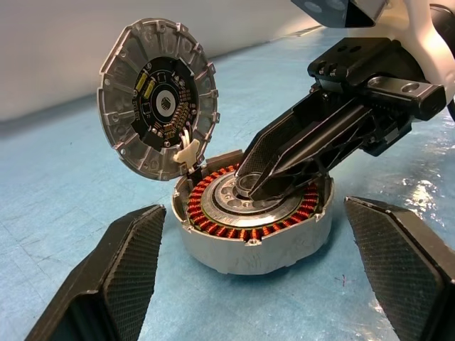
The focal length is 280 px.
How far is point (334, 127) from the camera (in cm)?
13.7
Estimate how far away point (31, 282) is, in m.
0.165
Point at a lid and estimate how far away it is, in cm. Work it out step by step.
Position in the image: (158, 92)
Edge pixels: (150, 19), (165, 179)
Span in the image = √((165 − 150)² + (179 − 19)²) = 161 px
Real span ≈ 8.7 cm
Distance from the camera = focal length × real span / span in the image = 280 × 8.7 / 161 = 15.1 cm
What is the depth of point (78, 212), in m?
0.220
